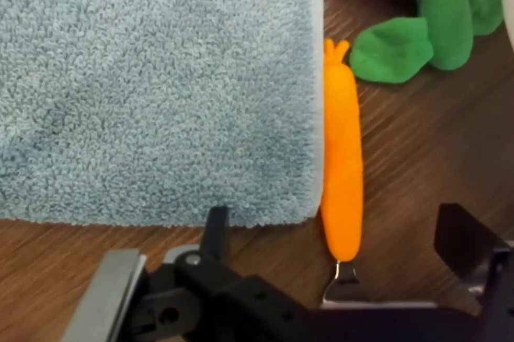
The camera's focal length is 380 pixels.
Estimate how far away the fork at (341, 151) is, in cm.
18.3
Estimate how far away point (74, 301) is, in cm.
18.3
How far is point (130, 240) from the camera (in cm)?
18.2
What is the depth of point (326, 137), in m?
0.173
